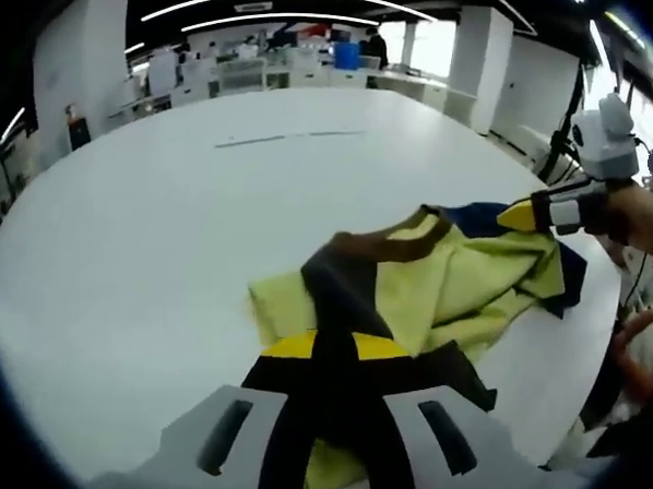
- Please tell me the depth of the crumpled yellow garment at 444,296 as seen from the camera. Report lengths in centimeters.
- 15.1 centimeters.
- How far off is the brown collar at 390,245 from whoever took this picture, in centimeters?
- 18.2 centimeters.
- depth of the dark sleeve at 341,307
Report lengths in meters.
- 0.133 meters.
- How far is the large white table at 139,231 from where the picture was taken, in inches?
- 8.3 inches.
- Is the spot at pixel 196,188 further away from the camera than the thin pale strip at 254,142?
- No.
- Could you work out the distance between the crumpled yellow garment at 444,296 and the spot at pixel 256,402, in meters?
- 0.143 meters.
